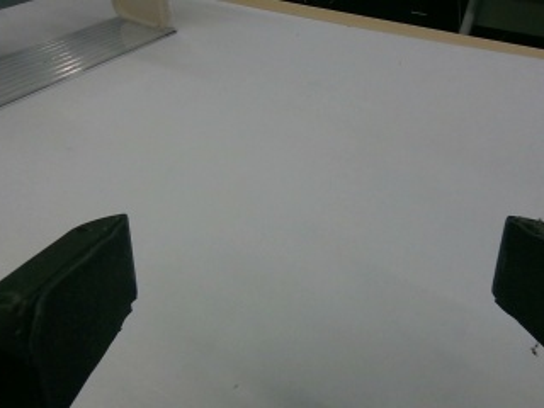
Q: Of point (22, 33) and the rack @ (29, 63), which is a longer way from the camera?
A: point (22, 33)
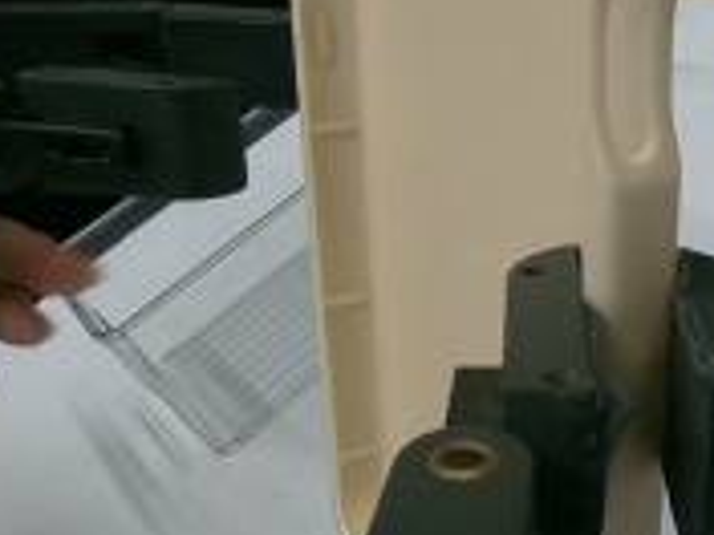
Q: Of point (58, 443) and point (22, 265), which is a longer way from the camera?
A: point (58, 443)
